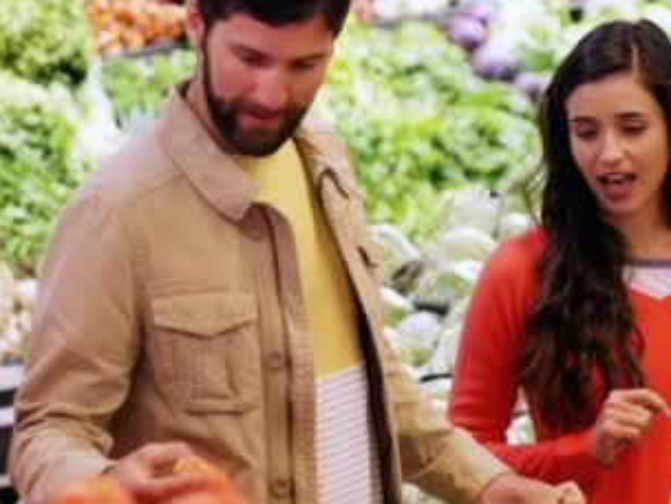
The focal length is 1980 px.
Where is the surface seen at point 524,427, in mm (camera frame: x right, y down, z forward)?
(489, 455, 5119)

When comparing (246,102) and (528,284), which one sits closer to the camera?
(246,102)

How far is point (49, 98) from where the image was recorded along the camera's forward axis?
7.93 meters

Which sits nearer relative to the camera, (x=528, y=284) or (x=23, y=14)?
(x=528, y=284)

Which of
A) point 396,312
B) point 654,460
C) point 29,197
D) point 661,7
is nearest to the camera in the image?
point 654,460

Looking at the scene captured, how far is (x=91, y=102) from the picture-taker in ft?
27.6

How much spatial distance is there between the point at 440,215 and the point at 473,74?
2188 millimetres

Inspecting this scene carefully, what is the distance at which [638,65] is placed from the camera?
3812 mm

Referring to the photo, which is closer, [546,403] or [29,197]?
[546,403]

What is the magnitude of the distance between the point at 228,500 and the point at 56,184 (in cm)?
562

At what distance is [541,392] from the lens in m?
3.77

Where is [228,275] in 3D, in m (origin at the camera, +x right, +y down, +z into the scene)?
(-0.17, 0.04, 3.18)

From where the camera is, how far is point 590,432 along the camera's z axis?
357 cm

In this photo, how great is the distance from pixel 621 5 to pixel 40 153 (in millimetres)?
3468

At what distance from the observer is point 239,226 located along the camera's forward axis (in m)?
3.24

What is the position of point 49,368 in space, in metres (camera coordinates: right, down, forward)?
(-0.44, 0.18, 3.08)

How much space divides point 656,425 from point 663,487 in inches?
4.8

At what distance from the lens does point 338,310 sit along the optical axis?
3.36 m

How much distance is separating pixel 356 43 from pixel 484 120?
0.94 meters

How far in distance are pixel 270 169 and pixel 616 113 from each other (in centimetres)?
80

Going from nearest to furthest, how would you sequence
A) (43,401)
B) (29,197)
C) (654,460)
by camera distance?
(43,401)
(654,460)
(29,197)

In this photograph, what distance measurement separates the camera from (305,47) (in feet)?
10.1

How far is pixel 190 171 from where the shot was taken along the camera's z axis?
126 inches
